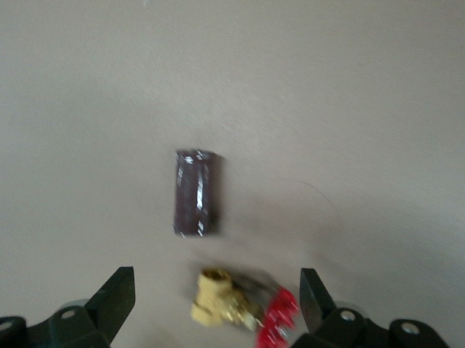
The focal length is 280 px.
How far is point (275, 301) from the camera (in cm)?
18.1
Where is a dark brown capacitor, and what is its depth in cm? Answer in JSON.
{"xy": [195, 192], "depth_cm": 20.5}
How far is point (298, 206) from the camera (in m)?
0.211
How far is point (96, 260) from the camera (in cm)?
24.6
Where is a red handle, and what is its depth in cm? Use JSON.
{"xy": [277, 320], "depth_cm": 17.5}
